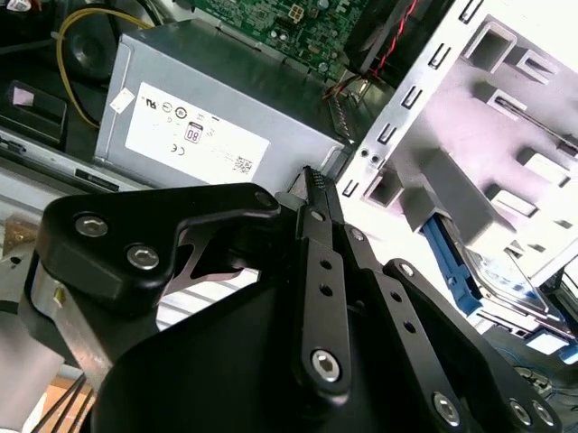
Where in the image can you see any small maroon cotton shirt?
I can't spot any small maroon cotton shirt.
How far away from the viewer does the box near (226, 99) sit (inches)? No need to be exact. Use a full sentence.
Measured from the camera, the box near (226, 99) is 8 inches away.
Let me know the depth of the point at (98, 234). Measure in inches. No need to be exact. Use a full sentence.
The camera is separated from the point at (98, 234) by 3 inches.
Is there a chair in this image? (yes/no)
No.
